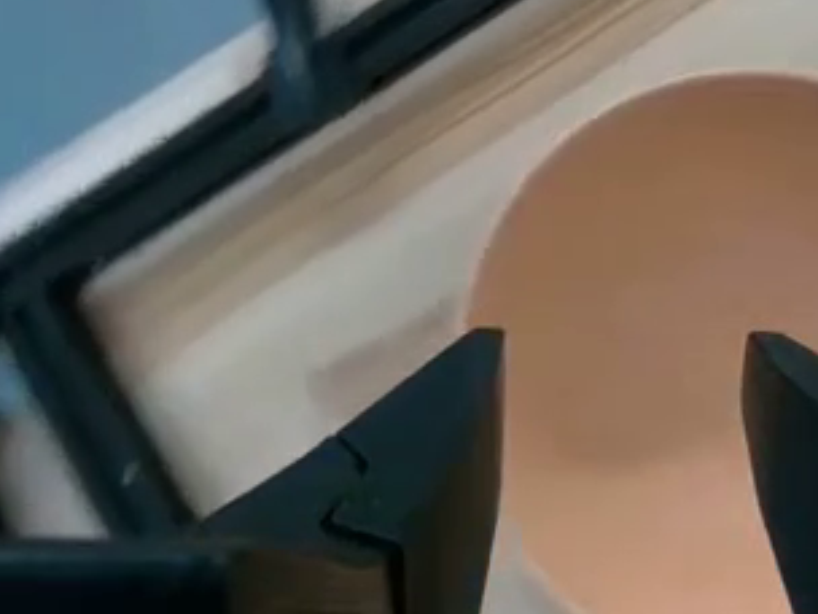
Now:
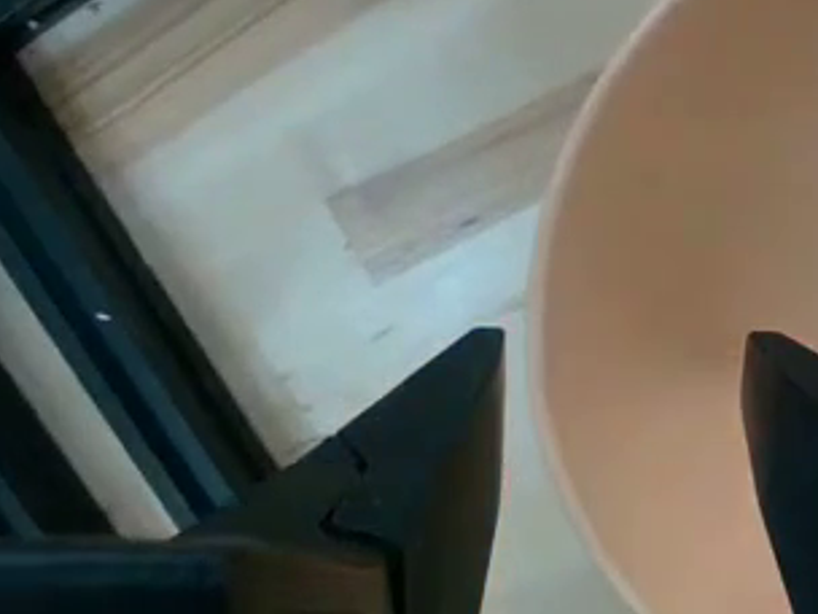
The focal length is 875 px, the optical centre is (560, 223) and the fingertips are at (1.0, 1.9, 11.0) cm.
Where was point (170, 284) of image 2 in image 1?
[181, 459]
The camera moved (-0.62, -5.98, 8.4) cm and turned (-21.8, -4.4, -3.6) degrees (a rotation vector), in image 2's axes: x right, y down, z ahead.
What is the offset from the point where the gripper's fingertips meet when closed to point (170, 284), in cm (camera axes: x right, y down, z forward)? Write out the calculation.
Match in image 1: (181, 459)
Lens distortion: small
Corrected for the turn = (181, 459) rotated by (21.8, 4.4, 3.6) degrees = (263, 97)
Disparity in y = 97 − 284 = -187 px
Pixels from centre = 97 − 223 = -126 px
Depth = (focal length × move down − pixels from centre × move ahead) ÷ disparity = (875 × (-5.98) − (-126) × 8.4) ÷ (-187) = (-5232.5 − (-1058.4)) ÷ (-187) = -4174.1 ÷ (-187) = 22.3 cm
Right of the camera = (x − centre x) × depth ÷ focal length = (170 − 560) × 22.3 ÷ 875 = -9.9 cm
Down from the camera = (y − centre y) × depth ÷ focal length = (284 − 223) × 22.3 ÷ 875 = 1.6 cm
From the fingertips = (right, down, depth) − fingertips = (-9.9, 1.6, 22.3) − (1.0, 1.9, 11.0) = (-10.9, -0.3, 11.3) cm
Between the fingers? no
